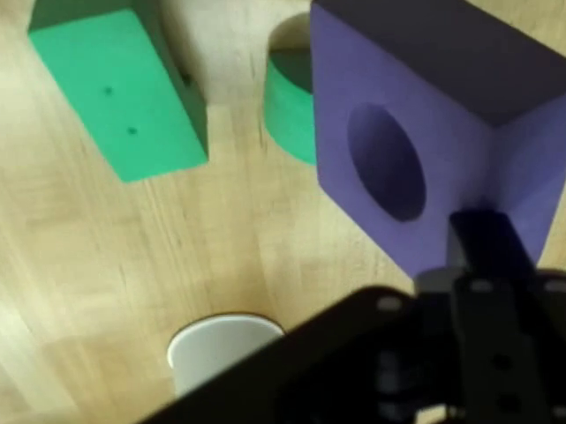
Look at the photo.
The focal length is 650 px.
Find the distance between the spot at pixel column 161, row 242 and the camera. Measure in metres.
Roughly 0.358 metres.
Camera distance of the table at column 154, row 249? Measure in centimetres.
36.1 centimetres or so.
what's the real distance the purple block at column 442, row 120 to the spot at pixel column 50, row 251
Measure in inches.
Around 10.0 inches.
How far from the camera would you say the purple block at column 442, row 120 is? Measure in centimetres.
About 15.6 centimetres from the camera.
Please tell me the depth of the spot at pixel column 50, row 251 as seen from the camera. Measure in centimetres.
I'd say 35.2 centimetres.
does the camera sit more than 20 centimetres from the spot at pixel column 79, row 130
Yes
